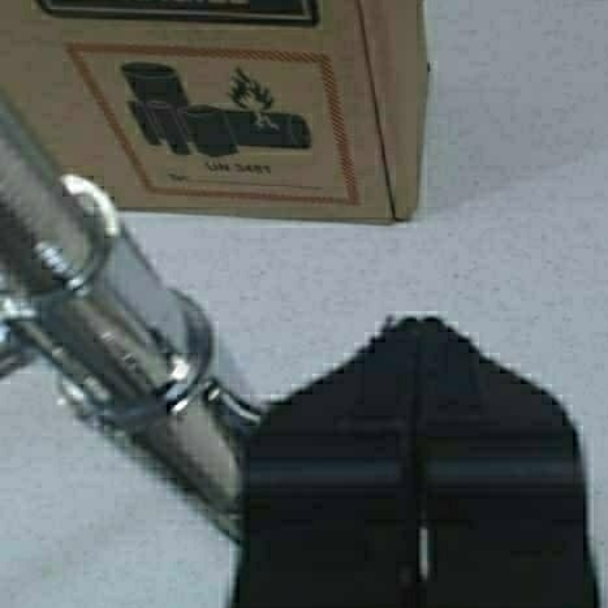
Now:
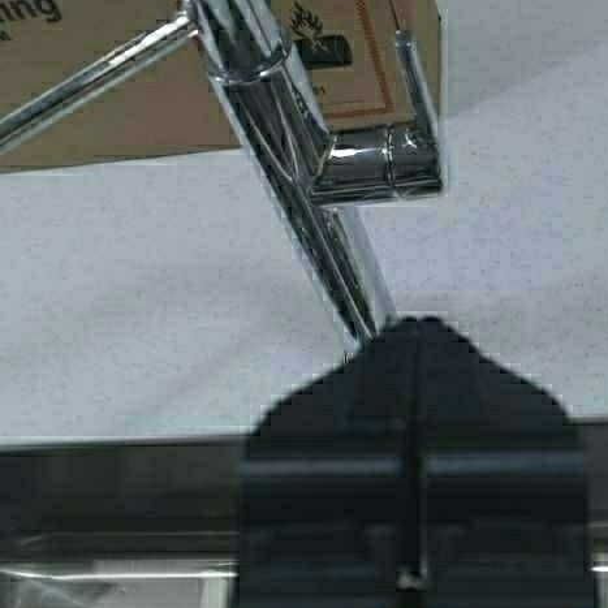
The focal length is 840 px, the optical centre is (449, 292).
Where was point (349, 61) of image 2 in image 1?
[307, 145]
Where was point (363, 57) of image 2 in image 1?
[326, 142]
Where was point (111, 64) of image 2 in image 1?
out of view
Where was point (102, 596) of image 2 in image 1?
out of view
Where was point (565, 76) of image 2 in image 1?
[582, 179]
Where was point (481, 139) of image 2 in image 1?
[467, 257]
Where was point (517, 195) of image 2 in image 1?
[508, 351]
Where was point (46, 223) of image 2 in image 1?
out of view
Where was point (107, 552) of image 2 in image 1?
out of view
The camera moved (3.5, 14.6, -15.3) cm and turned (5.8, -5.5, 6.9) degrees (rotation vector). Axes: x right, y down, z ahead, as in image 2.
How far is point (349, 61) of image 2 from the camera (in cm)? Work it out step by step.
Match in image 1: (307, 145)
Lens distortion: small
With the camera's turn undone = (307, 145) rotated by (-5.8, 5.5, -6.9) degrees = (379, 245)
Shift in y = 245 - 61 = 184 px
Pixels from centre = 245 - 292 = -47 px
Depth = (focal length * move down - pixels from centre * move ahead) / shift = (840 * 14.6 - (-47) * (-15.3)) / 184 = (12264 - 719.1) / 184 = 11544.9 / 184 = 62.7 cm
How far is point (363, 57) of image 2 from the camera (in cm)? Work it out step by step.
Match in image 1: (326, 142)
Lens distortion: small
With the camera's turn undone = (326, 142) rotated by (-5.8, 5.5, -6.9) degrees = (397, 240)
Shift in y = 240 - 57 = 183 px
Pixels from centre = 240 - 292 = -52 px
Depth = (focal length * move down - pixels from centre * move ahead) / shift = (840 * 14.6 - (-52) * (-15.3)) / 183 = (12264 - 795.6) / 183 = 11468.4 / 183 = 62.7 cm
